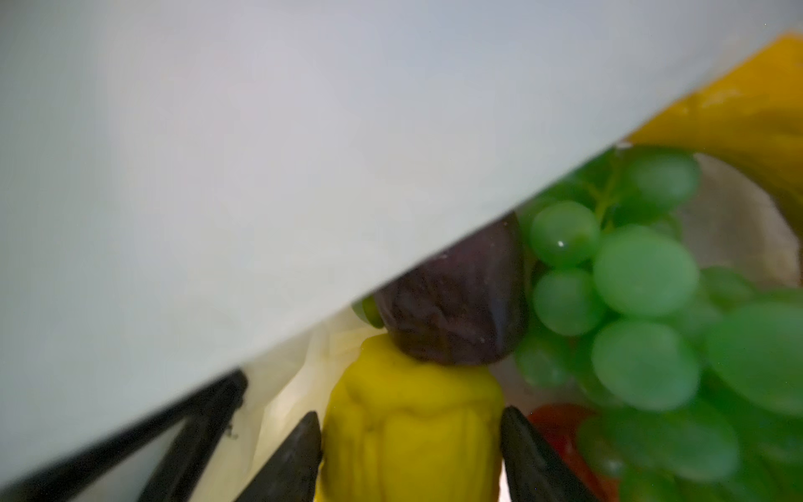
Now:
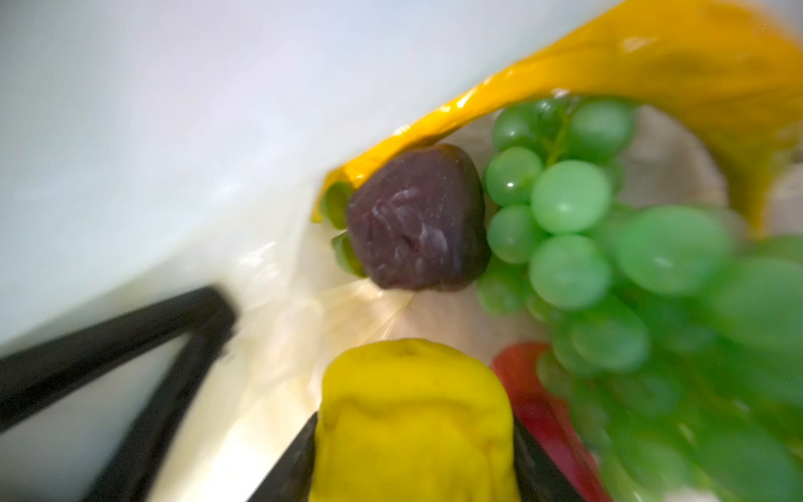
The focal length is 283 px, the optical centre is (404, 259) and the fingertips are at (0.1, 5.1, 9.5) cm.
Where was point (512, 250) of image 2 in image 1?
[565, 322]
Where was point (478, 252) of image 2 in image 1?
[520, 319]
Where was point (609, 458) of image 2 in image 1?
out of view
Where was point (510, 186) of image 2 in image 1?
[561, 246]
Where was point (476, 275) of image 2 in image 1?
[516, 343]
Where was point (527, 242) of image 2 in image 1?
[583, 314]
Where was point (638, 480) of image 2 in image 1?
out of view
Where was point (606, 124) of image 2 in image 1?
[672, 181]
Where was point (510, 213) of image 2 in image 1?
[562, 278]
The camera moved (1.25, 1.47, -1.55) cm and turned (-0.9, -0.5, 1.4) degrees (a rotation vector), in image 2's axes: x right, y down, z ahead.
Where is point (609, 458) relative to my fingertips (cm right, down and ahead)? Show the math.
Match in image 1: out of view, so can't triangulate
Depth by eye ≈ 9.3 cm
Right of the camera ≈ 6.8 cm
Down from the camera ≈ 6.1 cm
Offset = (right, down, depth) − fingertips = (6.8, 6.1, 9.3) − (0.1, 5.1, 9.5) = (6.7, 1.0, -0.2) cm
Between the fingers? no
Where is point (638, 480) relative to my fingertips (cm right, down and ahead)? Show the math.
Match in image 1: out of view, so can't triangulate
Depth by eye ≈ 8.5 cm
Right of the camera ≈ 7.1 cm
Down from the camera ≈ 6.2 cm
Offset = (right, down, depth) − fingertips = (7.1, 6.2, 8.5) − (0.1, 5.1, 9.5) = (7.0, 1.1, -1.0) cm
Between the fingers? no
